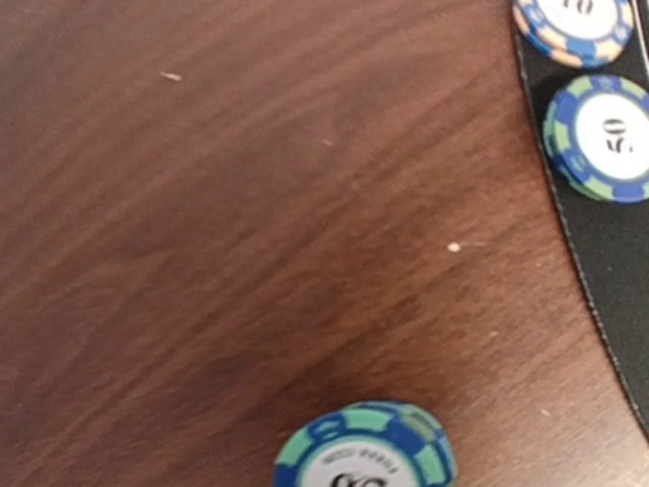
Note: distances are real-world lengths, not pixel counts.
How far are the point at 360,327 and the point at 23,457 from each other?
0.136 meters

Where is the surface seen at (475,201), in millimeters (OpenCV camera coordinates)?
(44, -13, 144)

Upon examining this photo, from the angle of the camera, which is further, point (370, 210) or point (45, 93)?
point (45, 93)

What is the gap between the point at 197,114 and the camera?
16.1 centimetres

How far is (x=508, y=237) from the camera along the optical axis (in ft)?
0.463

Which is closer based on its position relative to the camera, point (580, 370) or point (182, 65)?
point (580, 370)

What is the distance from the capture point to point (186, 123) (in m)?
0.162

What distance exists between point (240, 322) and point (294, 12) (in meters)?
0.105

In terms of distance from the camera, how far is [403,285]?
14.3 centimetres

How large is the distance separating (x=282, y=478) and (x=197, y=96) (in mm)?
122

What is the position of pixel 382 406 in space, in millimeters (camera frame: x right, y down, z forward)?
(14, 38, 114)

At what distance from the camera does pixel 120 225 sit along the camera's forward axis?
0.524ft

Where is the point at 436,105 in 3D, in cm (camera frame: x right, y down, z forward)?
(3.4, -4.3, 15.0)

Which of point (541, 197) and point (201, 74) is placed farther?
point (201, 74)

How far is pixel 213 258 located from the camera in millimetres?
153

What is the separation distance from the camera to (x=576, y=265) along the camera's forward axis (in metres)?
0.137

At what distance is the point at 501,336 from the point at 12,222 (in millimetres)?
176

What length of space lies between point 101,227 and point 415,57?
0.117 metres

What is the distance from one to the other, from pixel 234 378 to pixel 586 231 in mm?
114

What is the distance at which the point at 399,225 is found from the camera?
0.479 ft

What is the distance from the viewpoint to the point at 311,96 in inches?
6.15
